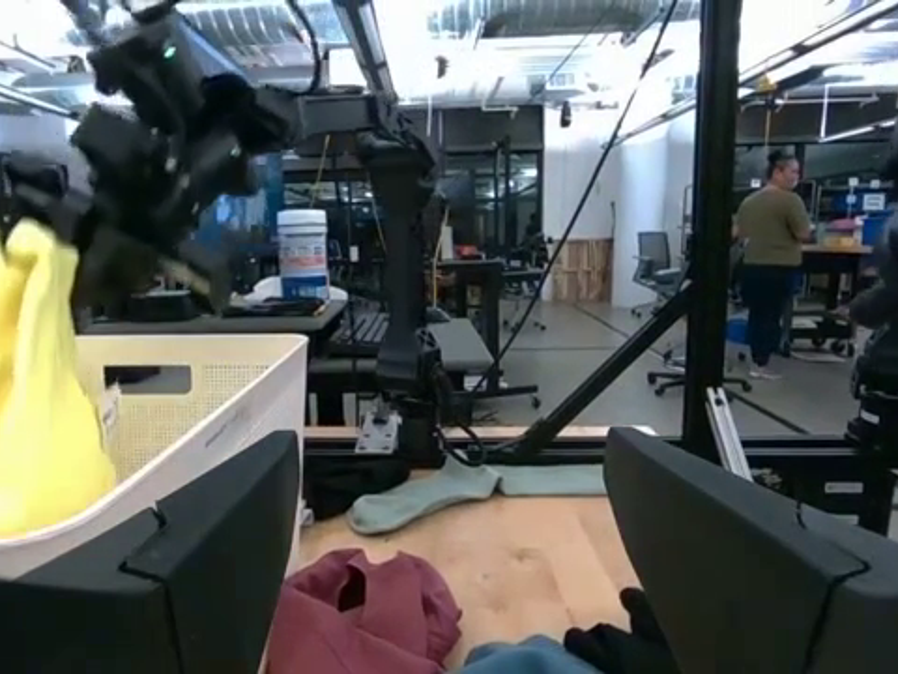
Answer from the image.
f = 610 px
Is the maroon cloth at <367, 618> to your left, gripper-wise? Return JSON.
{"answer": true}

